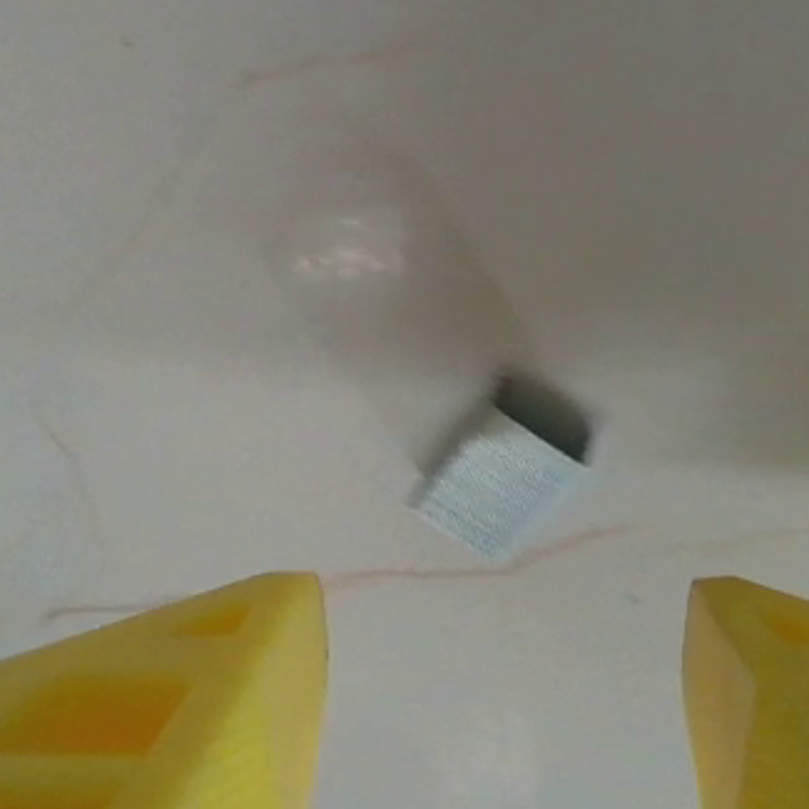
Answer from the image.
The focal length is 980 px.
the staple strip at pixel column 504, row 481 forward distance from tips along the gripper's pointing direction (inches) = 0.9
